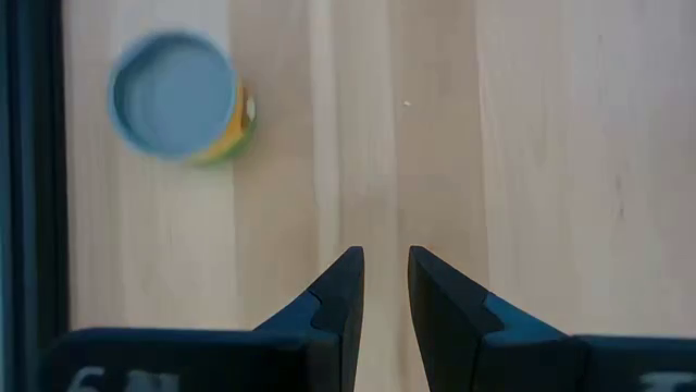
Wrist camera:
Q: fingertip offset to the can in gripper frame, in mm? A rough figure will do. Format: JSON Positive means right and down and forward.
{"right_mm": -95, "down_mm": -39, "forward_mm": 83}

